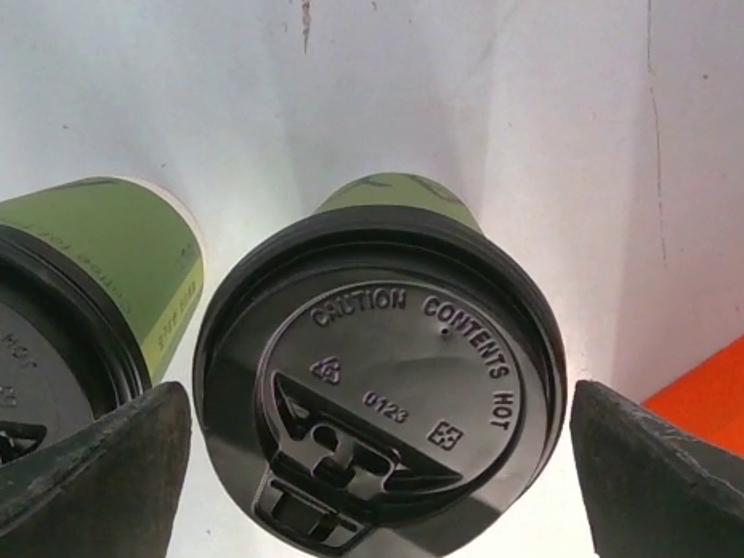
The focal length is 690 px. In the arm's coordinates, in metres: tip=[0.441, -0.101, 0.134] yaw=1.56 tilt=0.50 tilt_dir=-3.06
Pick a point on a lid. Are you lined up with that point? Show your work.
Lid: at (380, 385)
Spot straight below the gripper: (379, 390)
Gap right in the picture ≈ 0.000 m
Gap up in the picture ≈ 0.002 m
Picture right, in the arm's axes = (cos(yaw), sin(yaw)) = (cos(1.56), sin(1.56)) = (0.011, 1.000)
Picture up, in the arm's axes = (-sin(yaw), cos(yaw)) = (-1.000, 0.011)
Move = gap right × picture right + gap up × picture up = 0.000 × (0.011, 1.000) + 0.002 × (-1.000, 0.011) = (-0.002, 0.000) m
Goal = tip + move = (0.441, -0.101) + (-0.002, 0.000) = (0.439, -0.101) m
Distance to move = √((-0.002)² + 0.000²) = 0.002 m
Lined up (within 0.02 m)? 0.002 < 0.02, so yes
